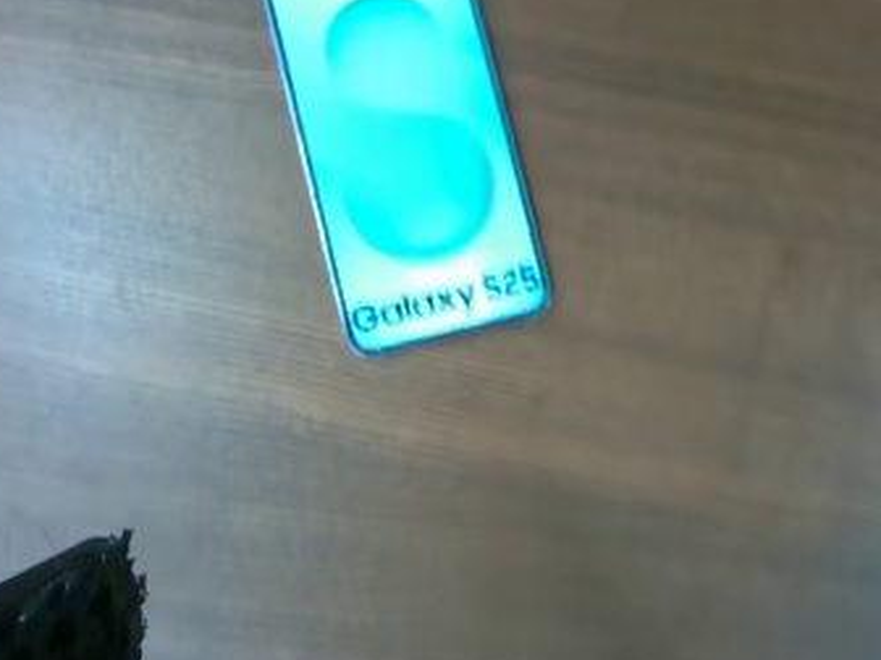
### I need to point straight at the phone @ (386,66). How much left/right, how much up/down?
2.2 inches left / 0.5 inches up

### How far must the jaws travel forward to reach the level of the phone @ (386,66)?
Approx. 8.8 inches

